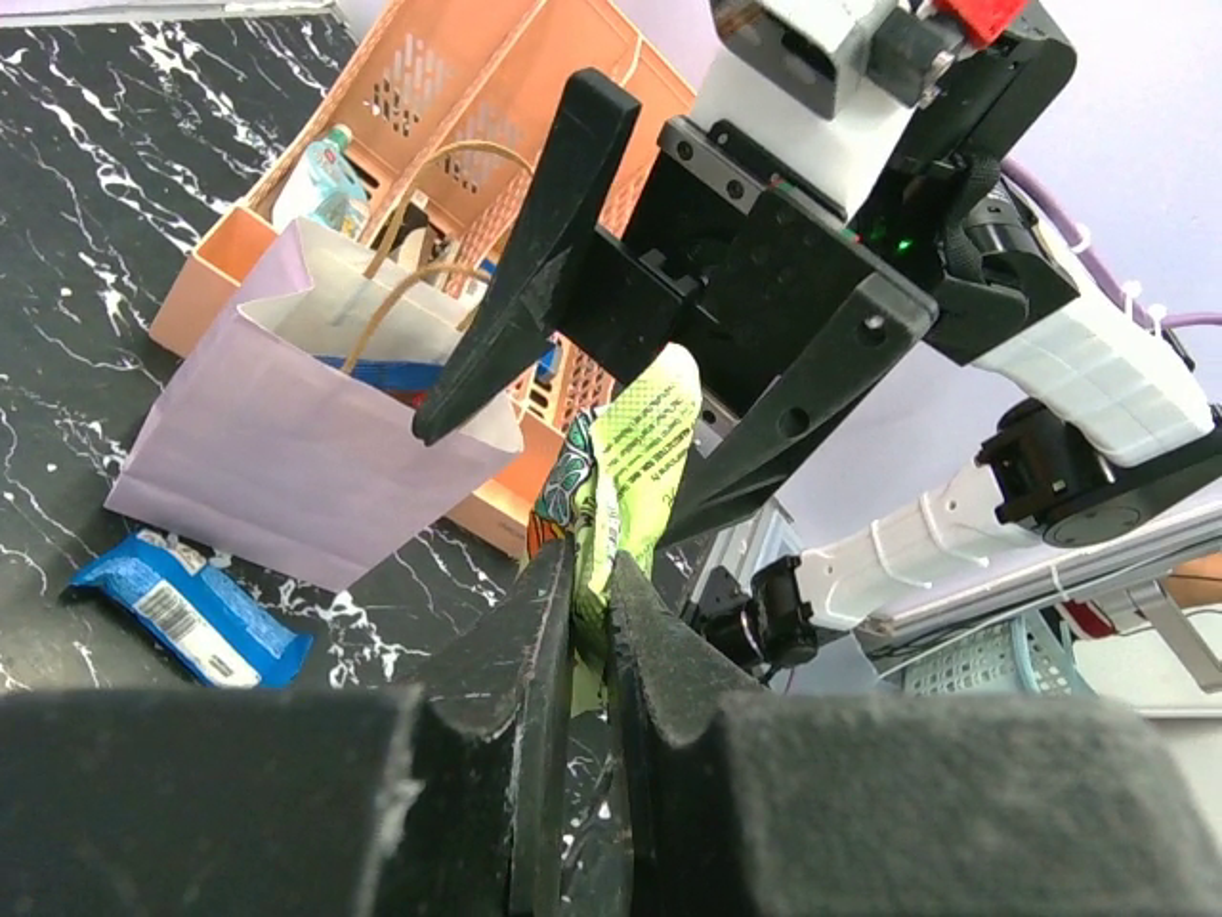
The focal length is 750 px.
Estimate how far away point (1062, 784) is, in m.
0.031
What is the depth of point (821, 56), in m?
0.175
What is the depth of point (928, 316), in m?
0.196
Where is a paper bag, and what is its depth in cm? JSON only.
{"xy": [270, 457], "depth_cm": 37.7}
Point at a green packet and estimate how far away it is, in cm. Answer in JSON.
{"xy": [613, 482], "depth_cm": 14.3}
